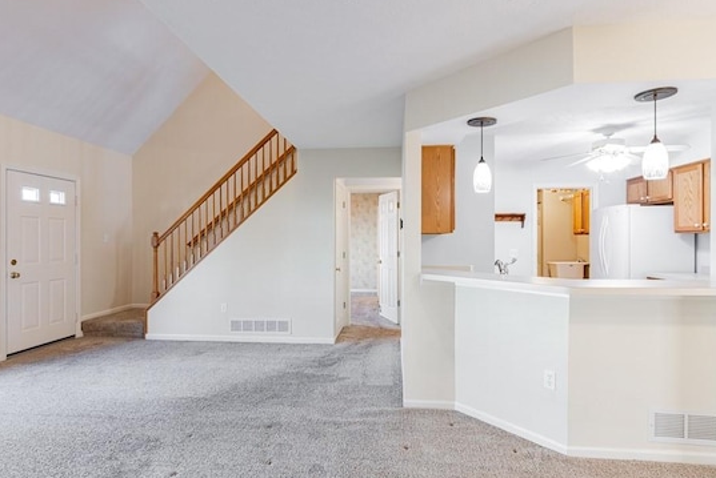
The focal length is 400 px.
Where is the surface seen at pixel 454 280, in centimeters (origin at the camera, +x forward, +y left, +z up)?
(284, -68, -29)

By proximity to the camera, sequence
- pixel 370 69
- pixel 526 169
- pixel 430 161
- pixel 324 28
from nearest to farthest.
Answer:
1. pixel 324 28
2. pixel 370 69
3. pixel 430 161
4. pixel 526 169

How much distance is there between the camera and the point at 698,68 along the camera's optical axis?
6.93ft

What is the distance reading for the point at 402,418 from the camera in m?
2.86

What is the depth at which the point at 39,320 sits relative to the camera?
4.74m

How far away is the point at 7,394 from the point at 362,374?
2966 millimetres

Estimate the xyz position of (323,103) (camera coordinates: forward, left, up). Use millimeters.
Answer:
(3337, 287, 1119)

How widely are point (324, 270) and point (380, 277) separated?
217 centimetres

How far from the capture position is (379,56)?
246 centimetres

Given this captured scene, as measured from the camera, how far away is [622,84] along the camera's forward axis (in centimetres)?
218

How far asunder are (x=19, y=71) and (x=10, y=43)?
0.35m

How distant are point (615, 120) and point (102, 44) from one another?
5083 millimetres

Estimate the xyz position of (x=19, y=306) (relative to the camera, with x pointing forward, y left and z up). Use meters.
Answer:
(4.47, 3.77, -0.76)

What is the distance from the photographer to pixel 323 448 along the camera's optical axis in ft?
7.98

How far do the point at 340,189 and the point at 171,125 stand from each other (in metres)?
3.13

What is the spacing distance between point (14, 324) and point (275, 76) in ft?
13.6

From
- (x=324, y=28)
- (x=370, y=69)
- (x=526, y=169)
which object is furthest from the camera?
(x=526, y=169)

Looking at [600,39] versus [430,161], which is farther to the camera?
[430,161]

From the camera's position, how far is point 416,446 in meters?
2.46

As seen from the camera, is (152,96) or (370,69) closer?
(370,69)

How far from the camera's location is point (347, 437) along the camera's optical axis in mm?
2574

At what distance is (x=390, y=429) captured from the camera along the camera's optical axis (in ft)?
8.83

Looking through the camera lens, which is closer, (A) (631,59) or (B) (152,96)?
(A) (631,59)
